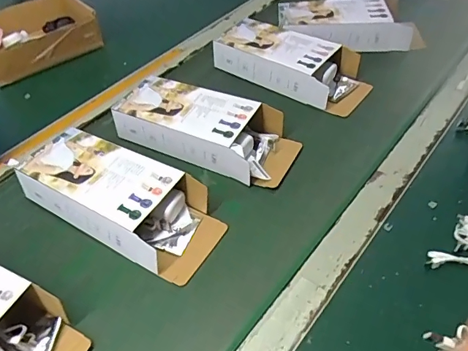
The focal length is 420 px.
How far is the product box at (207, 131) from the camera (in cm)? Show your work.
Opposite edges: (125, 95), (295, 159)
Actual size: about 25.6 cm
Size in pixels = sqrt((295 - 125)^2 + (159 - 95)^2) = 182 px
Depth = focal length * actual size / size in pixels = 420 * 25.6 / 182 = 59.1 cm
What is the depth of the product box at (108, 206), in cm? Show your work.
Opposite edges: (42, 146), (212, 249)
Actual size: about 24.0 cm
Size in pixels = sqrt((212 - 42)^2 + (249 - 146)^2) = 199 px
Depth = focal length * actual size / size in pixels = 420 * 24.0 / 199 = 50.7 cm
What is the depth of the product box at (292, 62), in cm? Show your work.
Opposite edges: (220, 36), (371, 91)
Actual size: about 26.2 cm
Size in pixels = sqrt((371 - 220)^2 + (91 - 36)^2) = 161 px
Depth = focal length * actual size / size in pixels = 420 * 26.2 / 161 = 68.3 cm
